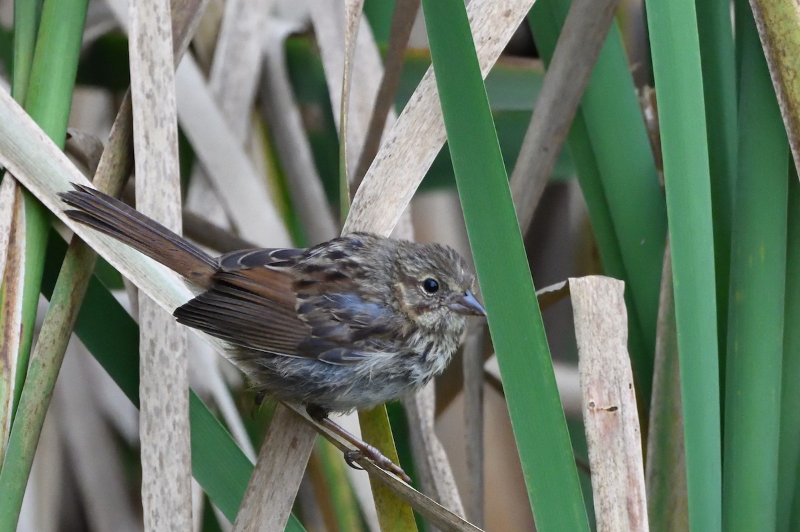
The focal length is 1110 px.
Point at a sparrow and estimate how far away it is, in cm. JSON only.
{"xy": [312, 309], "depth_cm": 32.5}
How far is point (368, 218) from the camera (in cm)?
30.2
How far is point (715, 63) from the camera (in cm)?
29.1
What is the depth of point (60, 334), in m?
0.282
